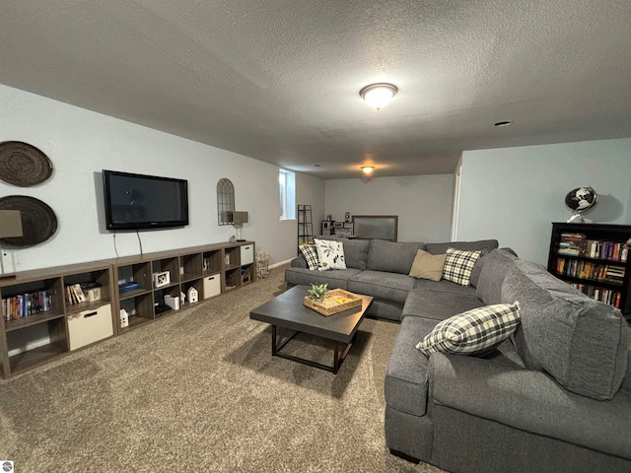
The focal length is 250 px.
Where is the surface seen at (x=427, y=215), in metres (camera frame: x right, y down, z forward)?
(3.12, -0.59, 7.04)

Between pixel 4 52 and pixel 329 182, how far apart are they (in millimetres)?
6784

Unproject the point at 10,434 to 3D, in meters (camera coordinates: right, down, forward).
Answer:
(-1.72, 1.12, 1.42)

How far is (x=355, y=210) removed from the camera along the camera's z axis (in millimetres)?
7738

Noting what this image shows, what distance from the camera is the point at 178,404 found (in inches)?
64.9

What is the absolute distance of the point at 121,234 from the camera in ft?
9.54

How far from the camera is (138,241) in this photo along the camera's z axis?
309 centimetres

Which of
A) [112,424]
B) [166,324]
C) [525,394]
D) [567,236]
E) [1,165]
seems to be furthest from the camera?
[567,236]

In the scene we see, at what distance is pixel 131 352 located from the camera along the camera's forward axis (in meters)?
2.25

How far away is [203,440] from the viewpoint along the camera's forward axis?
1.39 m

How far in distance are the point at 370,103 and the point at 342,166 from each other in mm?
3392

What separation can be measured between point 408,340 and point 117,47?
2.57 m

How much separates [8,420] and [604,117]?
5444 millimetres

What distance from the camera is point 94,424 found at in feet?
4.91

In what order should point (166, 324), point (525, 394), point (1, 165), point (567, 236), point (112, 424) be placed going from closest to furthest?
point (525, 394) → point (112, 424) → point (1, 165) → point (166, 324) → point (567, 236)

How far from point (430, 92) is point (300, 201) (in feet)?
15.2

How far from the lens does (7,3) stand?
1204 mm

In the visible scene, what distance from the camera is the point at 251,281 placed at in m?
4.42

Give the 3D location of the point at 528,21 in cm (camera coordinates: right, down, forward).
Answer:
(110, -111, 130)

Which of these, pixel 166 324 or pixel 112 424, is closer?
pixel 112 424

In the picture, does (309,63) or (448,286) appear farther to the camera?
(448,286)

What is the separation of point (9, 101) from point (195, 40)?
192 cm
